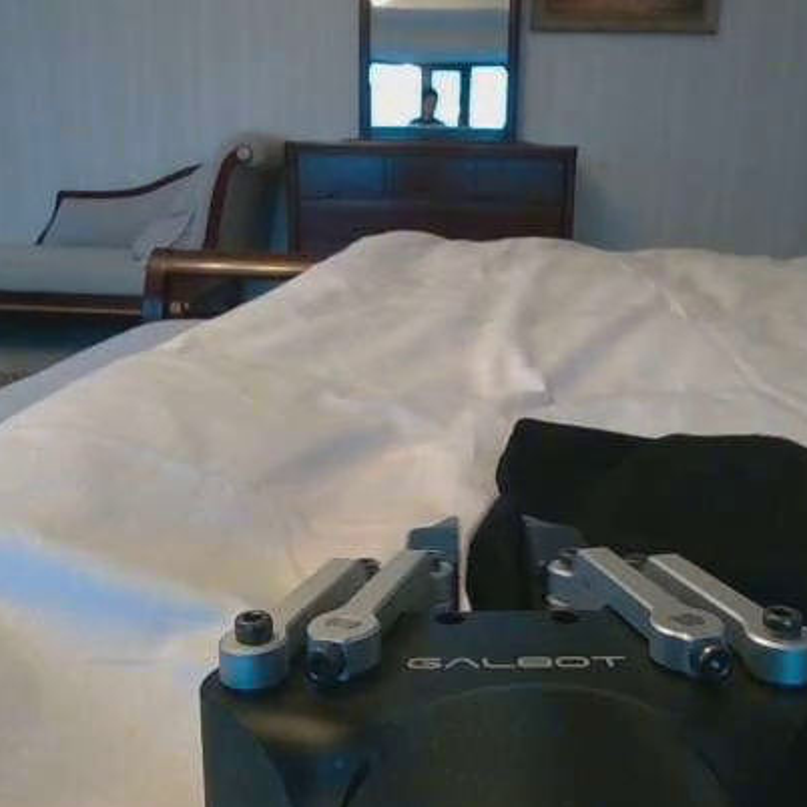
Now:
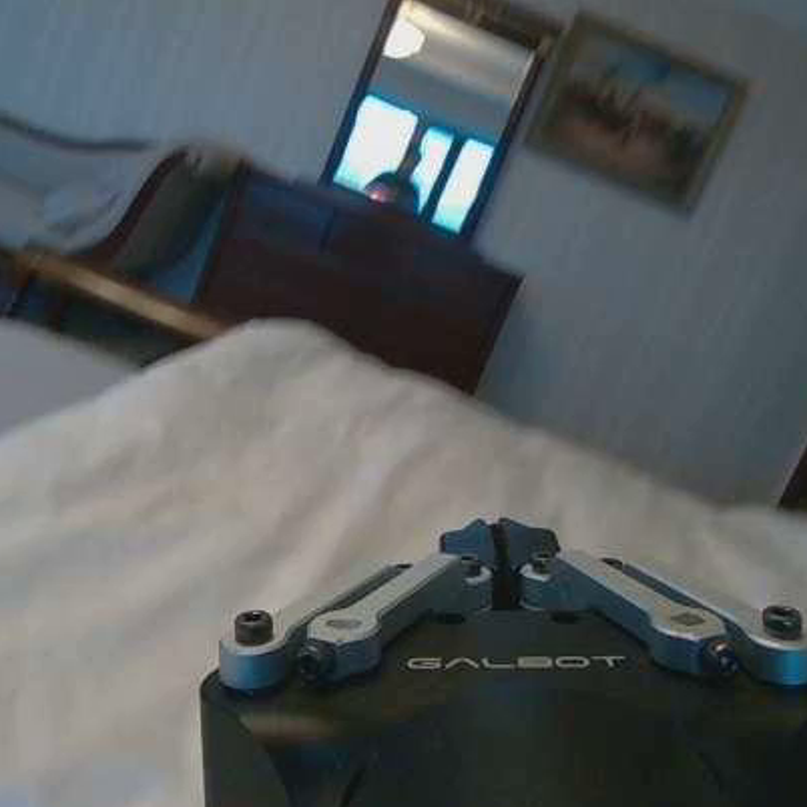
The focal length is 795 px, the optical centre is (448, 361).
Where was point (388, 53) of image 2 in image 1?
[375, 3]
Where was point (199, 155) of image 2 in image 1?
[249, 148]
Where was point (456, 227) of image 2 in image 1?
[499, 127]
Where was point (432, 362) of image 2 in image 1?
hidden
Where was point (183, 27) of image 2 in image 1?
[189, 48]
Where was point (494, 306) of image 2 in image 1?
[561, 190]
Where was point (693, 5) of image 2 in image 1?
out of view
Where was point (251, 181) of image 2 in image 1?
[302, 154]
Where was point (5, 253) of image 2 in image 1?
[122, 302]
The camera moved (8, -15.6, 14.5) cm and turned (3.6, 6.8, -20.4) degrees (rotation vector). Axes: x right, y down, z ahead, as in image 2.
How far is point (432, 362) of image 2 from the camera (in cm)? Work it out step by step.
Same point in image 1: hidden, so can't triangulate
Estimated depth ≈ 309.6 cm
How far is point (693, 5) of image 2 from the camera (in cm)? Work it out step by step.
Same point in image 1: out of view, so can't triangulate
Estimated depth ≈ 334.9 cm
